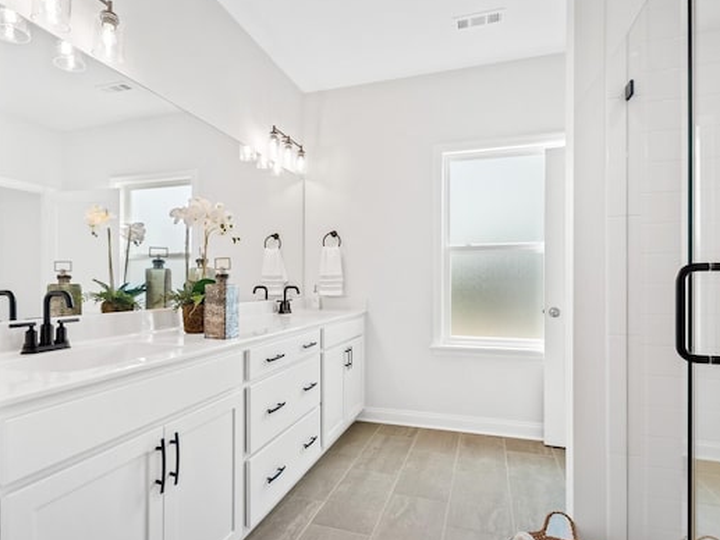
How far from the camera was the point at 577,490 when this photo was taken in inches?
65.7

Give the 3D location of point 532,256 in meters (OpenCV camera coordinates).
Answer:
(1.26, -0.10, 3.18)

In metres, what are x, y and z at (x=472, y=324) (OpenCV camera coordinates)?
(0.85, 0.42, 3.29)

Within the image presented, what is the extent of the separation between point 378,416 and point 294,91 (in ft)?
8.85

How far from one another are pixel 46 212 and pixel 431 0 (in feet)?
7.43

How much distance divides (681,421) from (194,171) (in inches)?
87.8

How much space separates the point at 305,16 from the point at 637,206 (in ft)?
7.02

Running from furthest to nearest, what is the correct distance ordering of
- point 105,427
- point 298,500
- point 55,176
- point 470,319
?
point 470,319, point 298,500, point 55,176, point 105,427

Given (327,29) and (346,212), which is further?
(346,212)

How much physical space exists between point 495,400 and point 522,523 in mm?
1186

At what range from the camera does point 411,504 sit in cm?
214

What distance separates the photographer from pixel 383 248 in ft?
11.1

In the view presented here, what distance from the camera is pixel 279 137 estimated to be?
3.13 metres

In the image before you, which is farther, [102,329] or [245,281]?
[245,281]

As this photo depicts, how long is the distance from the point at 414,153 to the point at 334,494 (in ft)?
7.96

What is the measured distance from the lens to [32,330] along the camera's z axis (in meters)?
1.35

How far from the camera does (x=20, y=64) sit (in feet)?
4.54

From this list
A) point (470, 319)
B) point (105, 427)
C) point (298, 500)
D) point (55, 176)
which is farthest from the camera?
point (470, 319)

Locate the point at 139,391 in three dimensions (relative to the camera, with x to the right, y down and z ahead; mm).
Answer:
(-617, 341, 1161)

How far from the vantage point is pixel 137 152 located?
190 cm

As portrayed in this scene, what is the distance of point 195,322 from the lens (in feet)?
6.29

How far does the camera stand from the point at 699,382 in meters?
1.16

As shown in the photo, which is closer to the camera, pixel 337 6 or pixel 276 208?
pixel 337 6
